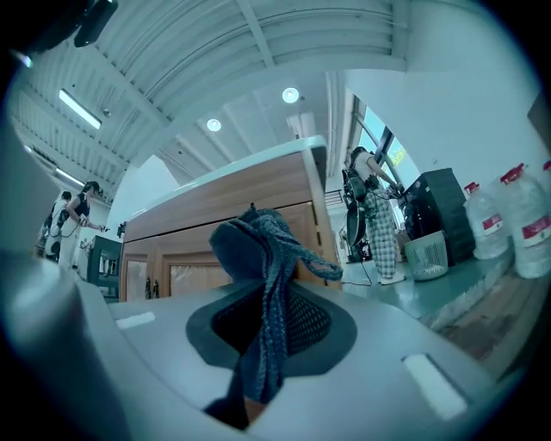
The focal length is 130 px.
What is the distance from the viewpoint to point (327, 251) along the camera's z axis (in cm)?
10.9

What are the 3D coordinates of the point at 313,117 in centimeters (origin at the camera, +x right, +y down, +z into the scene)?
(147.5, -383.4, 427.0)

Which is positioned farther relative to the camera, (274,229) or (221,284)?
(221,284)

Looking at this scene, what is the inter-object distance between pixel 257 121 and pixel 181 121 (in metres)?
4.214

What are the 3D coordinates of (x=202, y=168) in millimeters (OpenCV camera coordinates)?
(-4422, -2858, 7000)

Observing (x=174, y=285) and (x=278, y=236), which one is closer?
(x=278, y=236)

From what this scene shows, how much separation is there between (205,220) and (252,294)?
0.126m

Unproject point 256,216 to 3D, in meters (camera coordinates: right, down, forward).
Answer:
(-0.016, 0.001, 0.107)

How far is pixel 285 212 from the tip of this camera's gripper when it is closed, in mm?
64

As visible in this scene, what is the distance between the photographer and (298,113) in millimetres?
4449

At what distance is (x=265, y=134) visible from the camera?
5576 mm

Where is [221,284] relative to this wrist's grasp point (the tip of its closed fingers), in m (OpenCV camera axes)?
(-0.056, 0.027, 0.028)

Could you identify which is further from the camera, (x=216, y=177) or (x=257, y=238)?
(x=216, y=177)

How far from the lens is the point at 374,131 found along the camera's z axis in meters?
2.815

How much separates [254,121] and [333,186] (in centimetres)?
501.1

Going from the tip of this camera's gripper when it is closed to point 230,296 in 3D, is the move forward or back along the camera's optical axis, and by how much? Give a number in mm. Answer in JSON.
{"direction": "back", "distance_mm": 31}

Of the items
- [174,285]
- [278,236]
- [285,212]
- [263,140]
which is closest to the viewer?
[278,236]

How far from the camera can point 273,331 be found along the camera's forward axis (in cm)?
7.5

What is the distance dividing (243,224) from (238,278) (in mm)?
53

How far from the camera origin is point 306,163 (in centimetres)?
14.7

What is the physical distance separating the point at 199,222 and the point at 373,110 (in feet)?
12.615

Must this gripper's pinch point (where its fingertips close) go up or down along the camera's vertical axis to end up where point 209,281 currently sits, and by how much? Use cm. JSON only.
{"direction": "down", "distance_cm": 2.8}

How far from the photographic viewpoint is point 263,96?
381.4 centimetres

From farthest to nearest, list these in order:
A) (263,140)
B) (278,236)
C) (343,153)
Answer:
(263,140), (343,153), (278,236)

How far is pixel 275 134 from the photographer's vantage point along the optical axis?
5.578 m

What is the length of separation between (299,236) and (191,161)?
844.8 cm

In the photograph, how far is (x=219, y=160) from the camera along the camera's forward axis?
677.7cm
